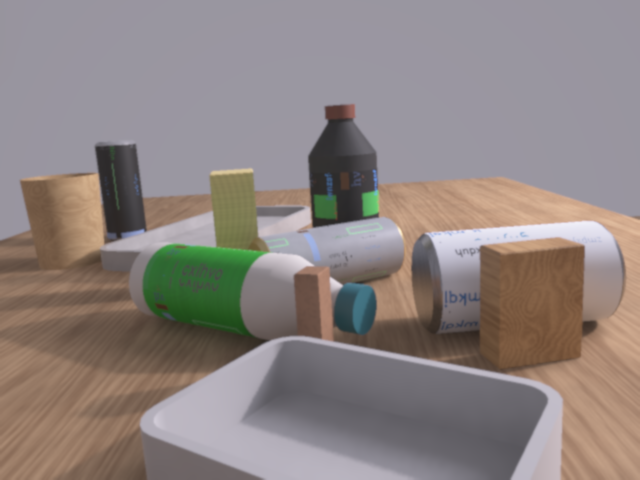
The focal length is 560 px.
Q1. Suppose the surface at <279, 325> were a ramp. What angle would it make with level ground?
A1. 70°

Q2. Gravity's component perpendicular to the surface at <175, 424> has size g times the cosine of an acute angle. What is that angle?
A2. 90°

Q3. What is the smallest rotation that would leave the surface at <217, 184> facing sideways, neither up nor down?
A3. 0°

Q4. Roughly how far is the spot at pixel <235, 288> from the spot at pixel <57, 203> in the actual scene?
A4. 0.339 meters

